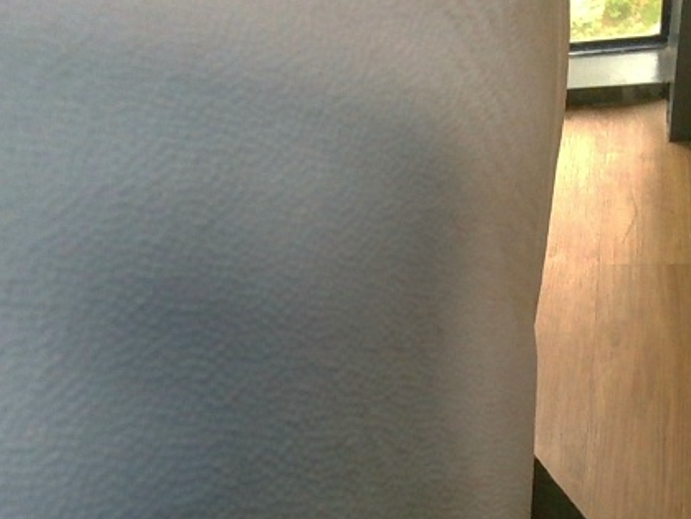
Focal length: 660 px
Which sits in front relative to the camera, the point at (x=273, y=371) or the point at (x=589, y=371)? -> The point at (x=273, y=371)
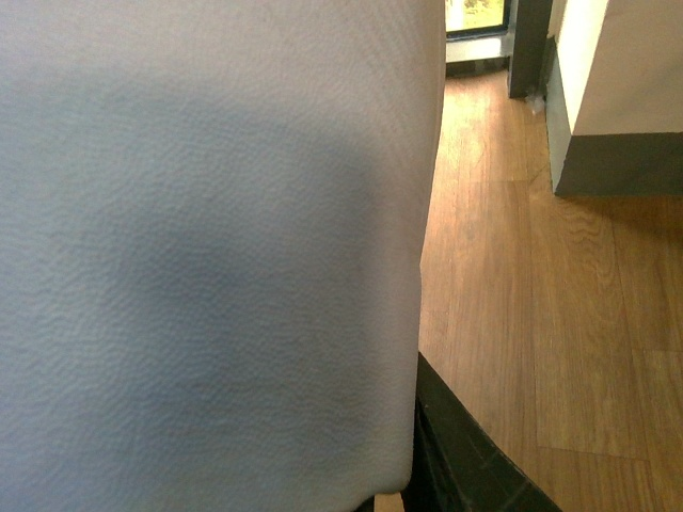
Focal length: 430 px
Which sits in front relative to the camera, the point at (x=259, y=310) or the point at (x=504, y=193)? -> The point at (x=259, y=310)
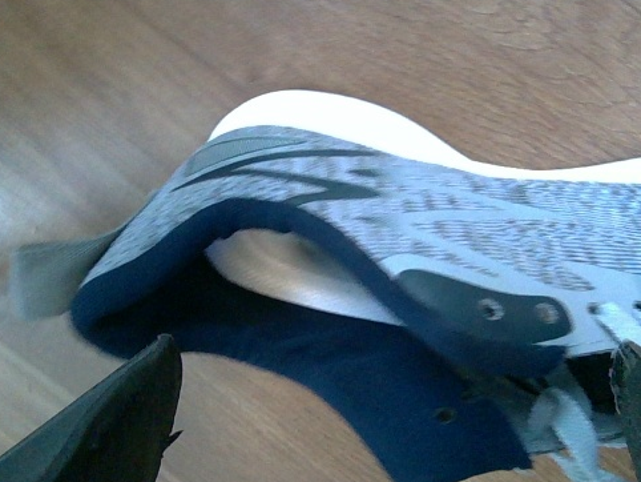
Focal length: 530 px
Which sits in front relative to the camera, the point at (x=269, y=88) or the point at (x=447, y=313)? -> The point at (x=447, y=313)
